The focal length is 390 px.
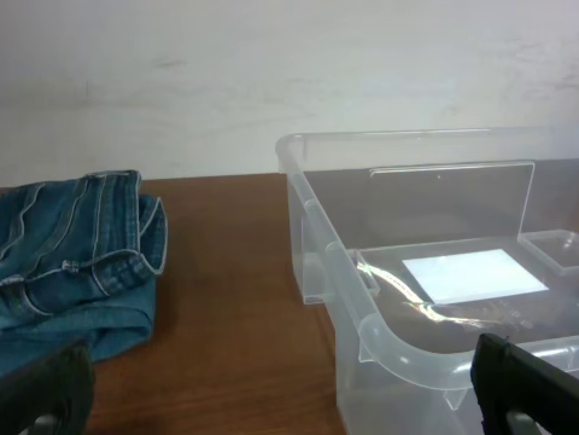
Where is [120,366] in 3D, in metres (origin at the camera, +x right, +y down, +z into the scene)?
(-0.131, 0.115, 0.299)

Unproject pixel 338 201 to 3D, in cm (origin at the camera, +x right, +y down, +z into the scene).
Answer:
(5.0, -1.7, 40.6)

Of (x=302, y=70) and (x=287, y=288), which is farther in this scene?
(x=302, y=70)

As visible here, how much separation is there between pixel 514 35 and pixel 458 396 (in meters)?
0.64

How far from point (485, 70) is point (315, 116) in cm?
28.1

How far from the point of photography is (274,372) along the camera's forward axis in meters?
0.30

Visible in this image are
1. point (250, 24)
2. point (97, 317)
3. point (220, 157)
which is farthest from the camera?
point (220, 157)

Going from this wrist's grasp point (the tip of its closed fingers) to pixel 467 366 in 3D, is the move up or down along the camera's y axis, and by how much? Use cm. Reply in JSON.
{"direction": "down", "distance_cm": 2.1}

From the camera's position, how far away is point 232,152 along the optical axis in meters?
0.61

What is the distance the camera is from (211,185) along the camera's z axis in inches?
23.48

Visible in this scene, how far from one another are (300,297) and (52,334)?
0.21 meters

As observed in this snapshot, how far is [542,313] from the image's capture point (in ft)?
1.17

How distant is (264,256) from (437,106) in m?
0.40

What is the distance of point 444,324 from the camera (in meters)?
0.34

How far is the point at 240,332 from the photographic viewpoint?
33.4 centimetres

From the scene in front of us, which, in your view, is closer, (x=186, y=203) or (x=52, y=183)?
(x=52, y=183)

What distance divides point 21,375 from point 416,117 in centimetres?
65.2

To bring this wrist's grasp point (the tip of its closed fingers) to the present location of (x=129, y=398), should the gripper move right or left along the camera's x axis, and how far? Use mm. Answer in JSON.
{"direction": "left", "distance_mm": 112}

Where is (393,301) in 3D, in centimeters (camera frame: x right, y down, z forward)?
(9.8, 7.9, 36.9)

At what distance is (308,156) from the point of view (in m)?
0.37

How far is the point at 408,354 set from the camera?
0.493ft

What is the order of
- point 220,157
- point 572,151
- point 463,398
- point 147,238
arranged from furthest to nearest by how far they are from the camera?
point 220,157 → point 572,151 → point 147,238 → point 463,398

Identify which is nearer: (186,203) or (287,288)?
(287,288)

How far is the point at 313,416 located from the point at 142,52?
0.49 m

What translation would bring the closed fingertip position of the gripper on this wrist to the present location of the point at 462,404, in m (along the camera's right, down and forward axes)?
(0.071, 0.041, 0.060)

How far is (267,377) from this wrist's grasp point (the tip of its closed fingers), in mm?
217

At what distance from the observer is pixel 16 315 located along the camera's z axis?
273 millimetres
